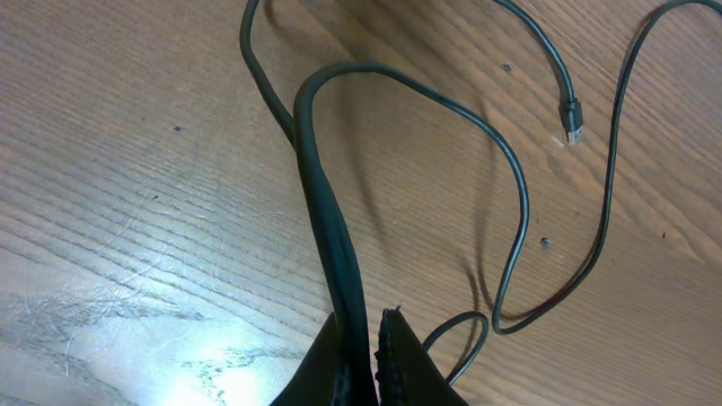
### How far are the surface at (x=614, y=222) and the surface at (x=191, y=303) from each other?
32.4 cm

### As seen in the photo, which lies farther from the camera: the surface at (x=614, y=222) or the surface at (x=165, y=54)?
the surface at (x=614, y=222)

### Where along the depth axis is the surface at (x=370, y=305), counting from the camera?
24.8 cm

